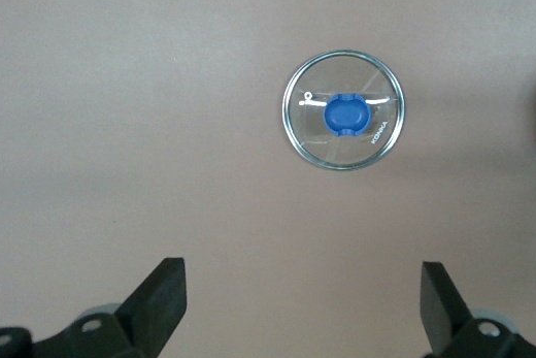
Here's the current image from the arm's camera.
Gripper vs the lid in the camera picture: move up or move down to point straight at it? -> Up from the camera's view.
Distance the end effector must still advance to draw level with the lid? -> 14.2 in.
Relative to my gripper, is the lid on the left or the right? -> right
